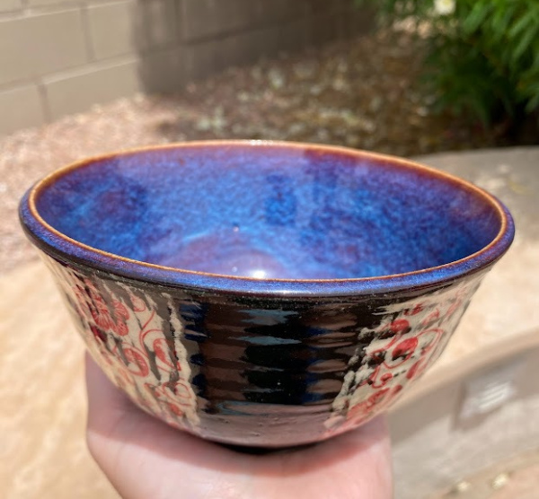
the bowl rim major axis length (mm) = 142
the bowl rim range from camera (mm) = 278
